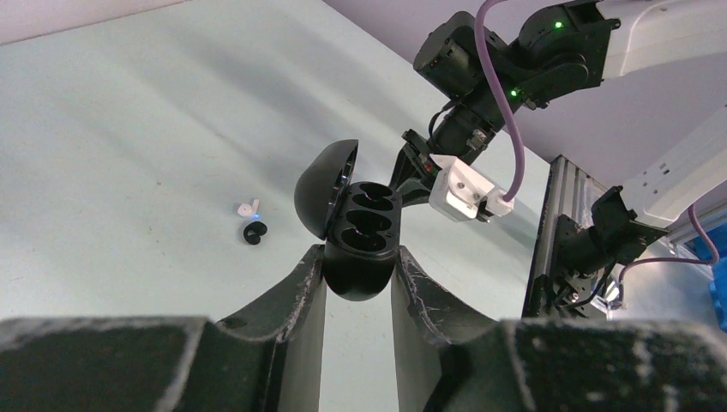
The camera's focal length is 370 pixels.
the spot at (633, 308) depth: 24.1in
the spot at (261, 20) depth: 26.1in
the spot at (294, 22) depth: 27.7in
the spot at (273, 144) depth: 19.7in
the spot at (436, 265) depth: 19.5in
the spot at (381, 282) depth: 4.1in
